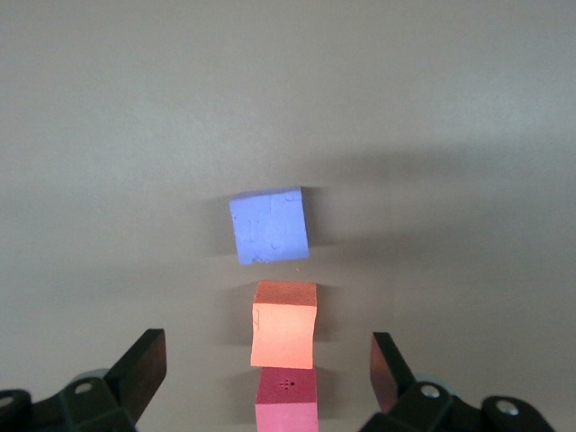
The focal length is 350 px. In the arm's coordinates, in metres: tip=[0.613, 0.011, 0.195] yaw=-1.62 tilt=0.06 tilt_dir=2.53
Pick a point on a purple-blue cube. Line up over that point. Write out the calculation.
Purple-blue cube: pixel (268, 224)
Where the gripper would land: (287, 252)
Error right in the picture ≈ -0.013 m
Error up in the picture ≈ 0.039 m
Picture right, in the arm's axes = (cos(yaw), sin(yaw)) = (cos(-1.62), sin(-1.62)) = (-0.049, -0.999)
Picture up, in the arm's axes = (-sin(yaw), cos(yaw)) = (0.999, -0.049)
Move = error right × picture right + error up × picture up = -0.013 × (-0.049, -0.999) + 0.039 × (0.999, -0.049) = (0.040, 0.011) m
Goal = tip + move = (0.613, 0.011) + (0.040, 0.011) = (0.653, 0.022) m
Distance to move = √(0.040² + 0.011²) = 0.041 m
Lined up before the move (within 0.02 m)? 0.041 ≥ 0.02, so no
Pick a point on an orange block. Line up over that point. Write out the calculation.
Orange block: pixel (283, 324)
Where the gripper would land: (287, 252)
Error right in the picture ≈ -0.002 m
Error up in the picture ≈ -0.054 m
Picture right, in the arm's axes = (cos(yaw), sin(yaw)) = (cos(-1.62), sin(-1.62)) = (-0.049, -0.999)
Picture up, in the arm's axes = (-sin(yaw), cos(yaw)) = (0.999, -0.049)
Move = error right × picture right + error up × picture up = -0.002 × (-0.049, -0.999) + (-0.054) × (0.999, -0.049) = (-0.054, 0.005) m
Goal = tip + move = (0.613, 0.011) + (-0.054, 0.005) = (0.559, 0.016) m
Distance to move = √((-0.054)² + 0.005²) = 0.054 m
Lined up before the move (within 0.02 m)? 0.054 ≥ 0.02, so no
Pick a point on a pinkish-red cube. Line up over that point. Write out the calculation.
Pinkish-red cube: pixel (285, 400)
Where the gripper would land: (287, 252)
Error right in the picture ≈ -0.003 m
Error up in the picture ≈ -0.136 m
Picture right, in the arm's axes = (cos(yaw), sin(yaw)) = (cos(-1.62), sin(-1.62)) = (-0.049, -0.999)
Picture up, in the arm's axes = (-sin(yaw), cos(yaw)) = (0.999, -0.049)
Move = error right × picture right + error up × picture up = -0.003 × (-0.049, -0.999) + (-0.136) × (0.999, -0.049) = (-0.136, 0.010) m
Goal = tip + move = (0.613, 0.011) + (-0.136, 0.010) = (0.477, 0.021) m
Distance to move = √((-0.136)² + 0.010²) = 0.136 m
Lined up before the move (within 0.02 m)? 0.136 ≥ 0.02, so no
